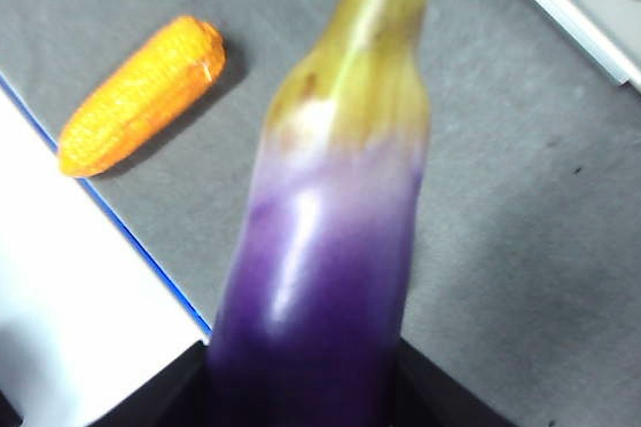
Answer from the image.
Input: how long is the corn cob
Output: The longest side of the corn cob is approximately 139 millimeters.
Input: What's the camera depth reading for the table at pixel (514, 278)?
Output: From the lens, the table is about 342 millimeters away.
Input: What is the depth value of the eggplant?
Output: From the viewpoint of this photo, the eggplant is 95 millimeters away.
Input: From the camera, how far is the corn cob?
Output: Looking through the camera, the corn cob is about 330 millimeters away.
